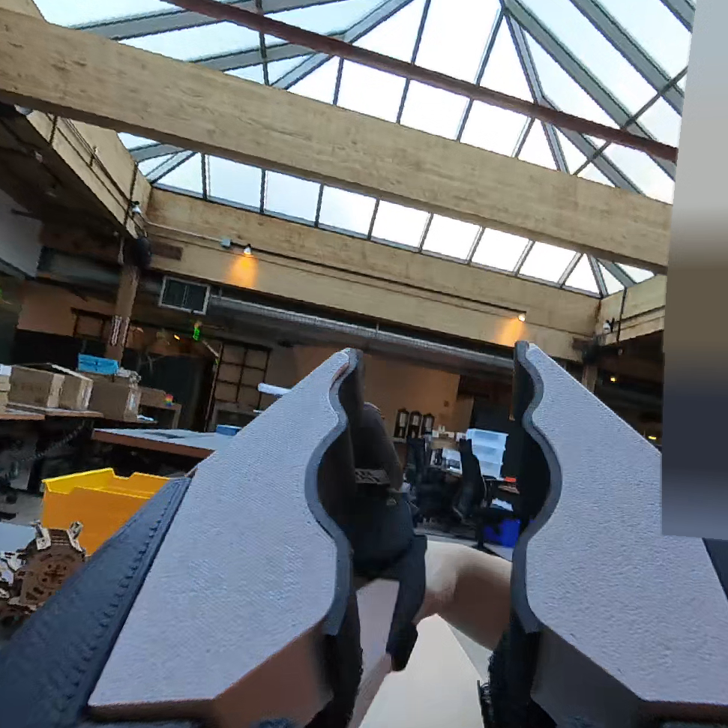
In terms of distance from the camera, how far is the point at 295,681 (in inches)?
2.71

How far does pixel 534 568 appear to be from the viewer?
0.074m

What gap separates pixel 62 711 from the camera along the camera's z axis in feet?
0.214

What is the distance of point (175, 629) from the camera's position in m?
0.073

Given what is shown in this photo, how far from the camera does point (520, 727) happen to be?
391mm

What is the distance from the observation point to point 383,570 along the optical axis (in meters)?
0.343

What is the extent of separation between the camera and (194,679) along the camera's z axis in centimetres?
6.6

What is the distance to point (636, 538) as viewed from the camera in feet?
0.250

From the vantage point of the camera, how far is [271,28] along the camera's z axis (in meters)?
4.799
